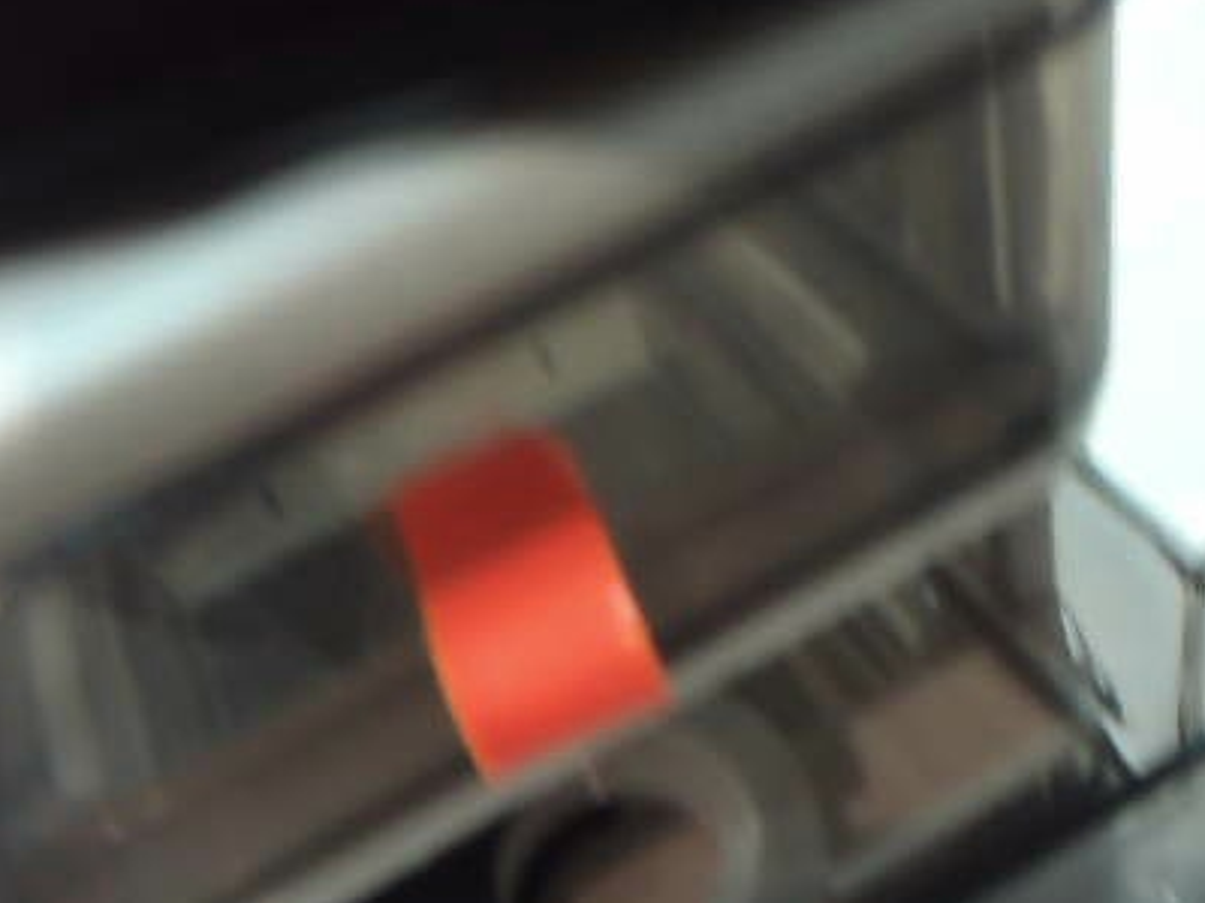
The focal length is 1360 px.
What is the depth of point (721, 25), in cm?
9.3
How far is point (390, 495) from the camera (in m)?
0.11
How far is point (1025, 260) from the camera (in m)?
0.12
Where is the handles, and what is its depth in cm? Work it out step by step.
Location: (522, 597)
Endpoints: (458, 458), (580, 739)
Span in pixels = √((580 − 458)² + (739 − 458)²) = 306 px
Real span ≈ 2.5 cm
Distance = focal length × real span ÷ span in pixels = 1360 × 2.5 ÷ 306 = 11.1 cm
